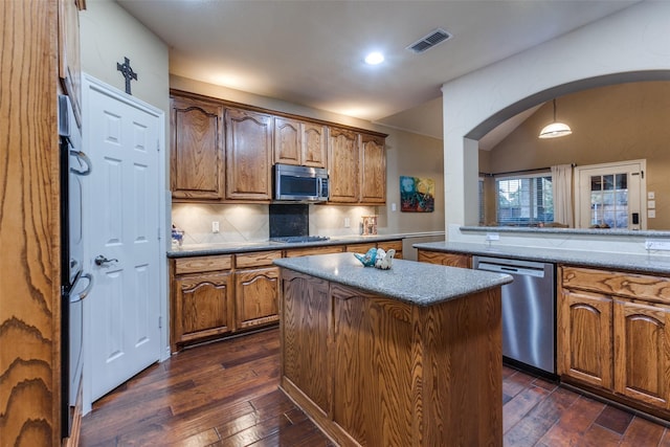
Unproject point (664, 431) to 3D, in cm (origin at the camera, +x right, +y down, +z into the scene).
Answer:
(185, 117, 173)

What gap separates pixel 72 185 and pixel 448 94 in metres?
3.59

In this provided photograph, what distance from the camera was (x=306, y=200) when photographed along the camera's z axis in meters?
3.91

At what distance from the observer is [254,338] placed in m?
3.14

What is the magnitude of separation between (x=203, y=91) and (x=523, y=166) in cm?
685

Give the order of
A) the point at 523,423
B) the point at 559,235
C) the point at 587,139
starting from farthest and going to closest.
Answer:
the point at 587,139
the point at 559,235
the point at 523,423

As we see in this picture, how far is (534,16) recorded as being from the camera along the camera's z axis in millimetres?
2389

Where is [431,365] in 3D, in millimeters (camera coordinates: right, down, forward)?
(382, 562, 1217)

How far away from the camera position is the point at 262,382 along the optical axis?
2.29 meters

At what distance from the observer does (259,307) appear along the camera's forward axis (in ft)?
10.7

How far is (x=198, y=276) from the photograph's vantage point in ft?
9.44

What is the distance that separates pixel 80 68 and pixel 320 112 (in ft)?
10.2

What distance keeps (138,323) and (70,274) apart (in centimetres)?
157

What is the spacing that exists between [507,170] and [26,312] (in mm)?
8362

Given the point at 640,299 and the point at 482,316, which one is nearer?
the point at 482,316

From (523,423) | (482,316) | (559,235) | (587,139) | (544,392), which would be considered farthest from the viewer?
(587,139)

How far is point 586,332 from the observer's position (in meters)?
2.05

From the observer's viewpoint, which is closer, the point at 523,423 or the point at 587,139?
the point at 523,423

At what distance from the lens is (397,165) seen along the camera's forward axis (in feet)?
18.0

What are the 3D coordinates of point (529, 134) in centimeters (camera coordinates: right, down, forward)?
(438, -201, 695)

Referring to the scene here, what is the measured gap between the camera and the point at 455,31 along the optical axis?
260cm

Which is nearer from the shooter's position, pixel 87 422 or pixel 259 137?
pixel 87 422

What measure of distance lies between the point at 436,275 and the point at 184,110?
285 cm
